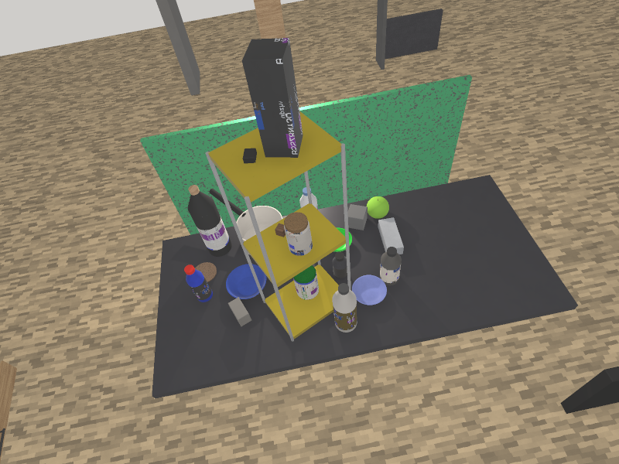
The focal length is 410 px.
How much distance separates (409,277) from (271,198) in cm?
83.2

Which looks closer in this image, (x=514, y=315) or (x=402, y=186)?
(x=514, y=315)

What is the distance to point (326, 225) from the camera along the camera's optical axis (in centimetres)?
109.7

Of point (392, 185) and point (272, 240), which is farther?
point (392, 185)

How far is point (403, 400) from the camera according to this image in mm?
2001

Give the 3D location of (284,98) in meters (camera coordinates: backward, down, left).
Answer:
(-0.703, -0.232, 0.044)

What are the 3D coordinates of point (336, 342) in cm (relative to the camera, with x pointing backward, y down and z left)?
(-123.1, 33.7, -8.1)

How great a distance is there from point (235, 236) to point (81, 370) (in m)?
1.455

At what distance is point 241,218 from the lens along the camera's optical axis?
147.4cm

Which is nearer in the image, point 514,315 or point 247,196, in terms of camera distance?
point 247,196

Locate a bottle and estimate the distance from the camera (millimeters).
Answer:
(390, 266), 1251 millimeters

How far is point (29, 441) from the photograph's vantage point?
206.1 centimetres

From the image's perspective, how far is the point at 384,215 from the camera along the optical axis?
4.873 ft

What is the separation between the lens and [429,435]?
1.894 metres

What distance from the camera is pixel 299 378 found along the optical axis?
2.120 metres

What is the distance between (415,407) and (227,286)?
1.206 metres

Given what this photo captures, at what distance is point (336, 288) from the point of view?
1332 millimetres

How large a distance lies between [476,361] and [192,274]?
1.565 m

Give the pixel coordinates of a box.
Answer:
[274,96]
